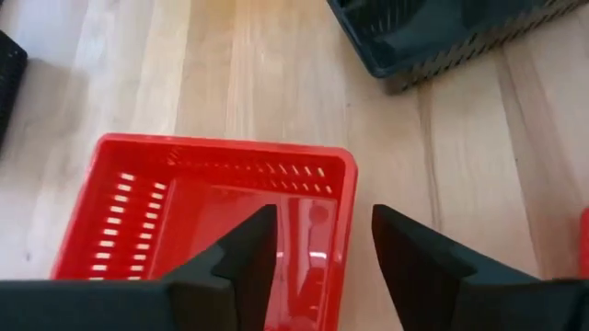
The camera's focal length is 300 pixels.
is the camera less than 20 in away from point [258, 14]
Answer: Yes.
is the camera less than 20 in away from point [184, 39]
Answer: Yes.
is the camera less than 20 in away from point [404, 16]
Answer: Yes.
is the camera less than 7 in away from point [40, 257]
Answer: No.
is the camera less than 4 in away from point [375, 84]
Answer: No.
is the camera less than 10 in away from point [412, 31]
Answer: Yes.
